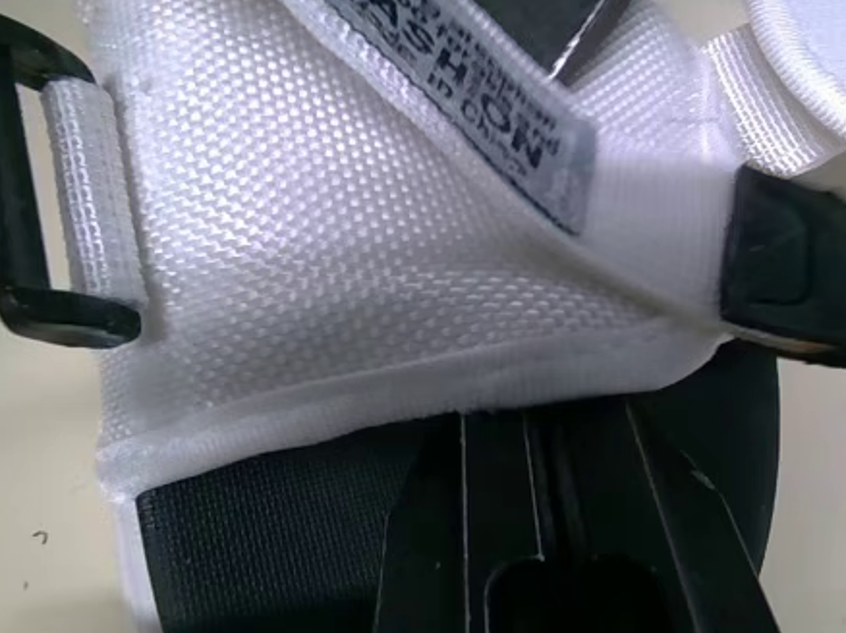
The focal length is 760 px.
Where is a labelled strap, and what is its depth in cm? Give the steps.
Pixel: (105, 259)
Opposite edges: (73, 80), (110, 298)
Size in pixels = sqrt((110 - 73)**2 + (298 - 80)**2) = 221 px
Actual size ~ 2.2 cm
Distance from the camera = focal length * actual size / size in pixels = 760 * 2.2 / 221 = 7.6 cm
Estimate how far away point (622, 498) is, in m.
0.065
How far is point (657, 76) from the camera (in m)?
0.080
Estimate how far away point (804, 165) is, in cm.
9.3
